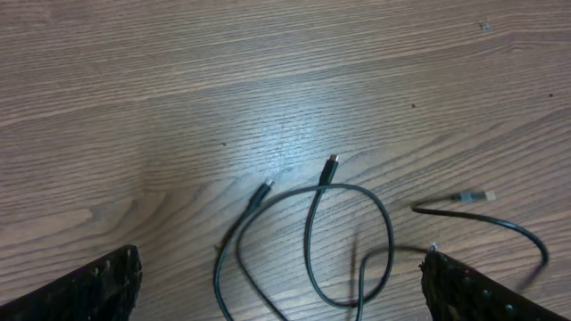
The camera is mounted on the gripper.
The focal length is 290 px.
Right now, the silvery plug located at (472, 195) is 0.309m from the gripper tips.
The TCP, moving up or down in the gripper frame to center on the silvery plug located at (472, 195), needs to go 0.105m down.
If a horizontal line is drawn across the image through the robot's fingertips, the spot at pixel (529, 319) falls below it.
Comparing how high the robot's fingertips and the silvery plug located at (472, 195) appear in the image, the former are lower.
